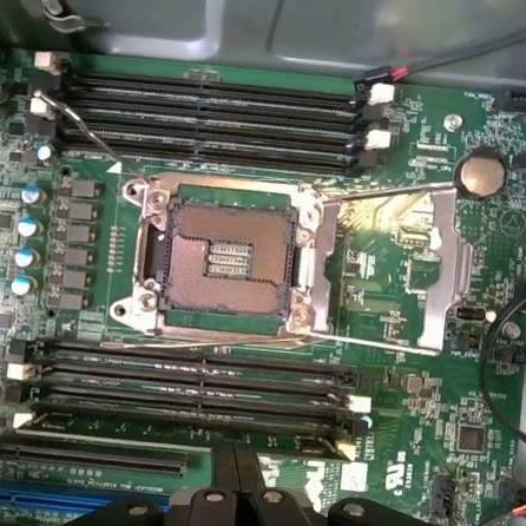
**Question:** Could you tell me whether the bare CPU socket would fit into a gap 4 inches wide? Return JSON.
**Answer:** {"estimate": true}

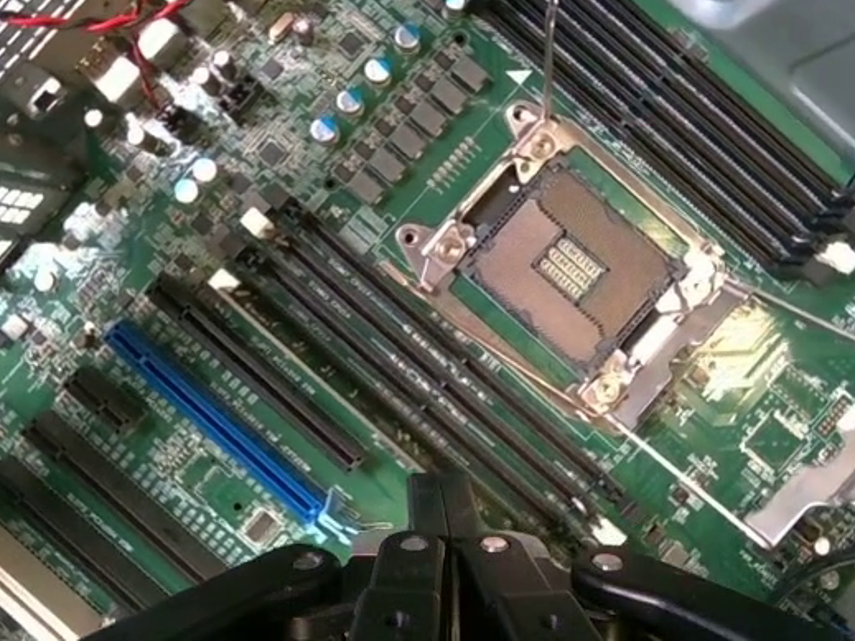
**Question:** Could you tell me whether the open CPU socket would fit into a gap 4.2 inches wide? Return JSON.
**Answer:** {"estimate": true}

